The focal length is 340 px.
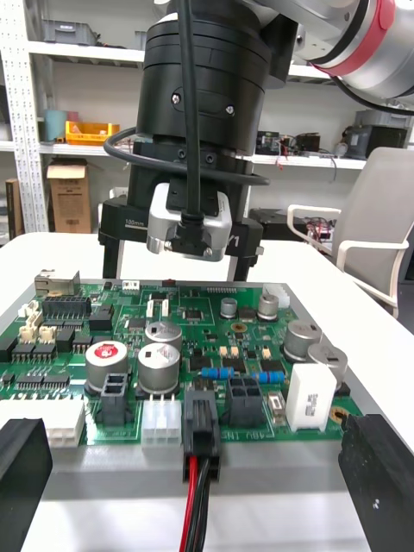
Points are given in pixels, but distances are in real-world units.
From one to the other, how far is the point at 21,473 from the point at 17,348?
101 mm

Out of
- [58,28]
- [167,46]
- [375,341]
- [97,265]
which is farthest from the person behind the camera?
[58,28]

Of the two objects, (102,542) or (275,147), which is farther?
(275,147)

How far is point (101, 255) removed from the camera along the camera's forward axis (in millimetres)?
721

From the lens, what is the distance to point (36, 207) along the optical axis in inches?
90.21

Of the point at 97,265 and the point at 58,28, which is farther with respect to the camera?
the point at 58,28

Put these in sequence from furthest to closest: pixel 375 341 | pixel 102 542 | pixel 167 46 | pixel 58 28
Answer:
pixel 58 28
pixel 375 341
pixel 167 46
pixel 102 542

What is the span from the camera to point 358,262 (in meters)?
1.31

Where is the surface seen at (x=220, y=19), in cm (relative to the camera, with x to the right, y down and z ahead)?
(1.0, -15.5, 20.3)

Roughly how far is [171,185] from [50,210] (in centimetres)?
249.4

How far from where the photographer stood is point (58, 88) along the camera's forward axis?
238.4 cm

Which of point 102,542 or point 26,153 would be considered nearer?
point 102,542

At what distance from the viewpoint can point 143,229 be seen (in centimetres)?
23.8

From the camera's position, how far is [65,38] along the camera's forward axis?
198.4cm

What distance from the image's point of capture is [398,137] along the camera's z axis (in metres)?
2.45

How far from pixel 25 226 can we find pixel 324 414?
8.462ft

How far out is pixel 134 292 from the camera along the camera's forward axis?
24.6 cm

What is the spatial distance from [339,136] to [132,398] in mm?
3150

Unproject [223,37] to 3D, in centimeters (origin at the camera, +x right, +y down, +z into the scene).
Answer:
(1.2, -14.4, 20.3)

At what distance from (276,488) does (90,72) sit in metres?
2.82

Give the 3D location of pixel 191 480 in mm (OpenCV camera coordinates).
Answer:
(-4, 68, 111)

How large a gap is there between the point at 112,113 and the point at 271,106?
1238 mm

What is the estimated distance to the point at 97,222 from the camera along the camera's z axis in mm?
2597
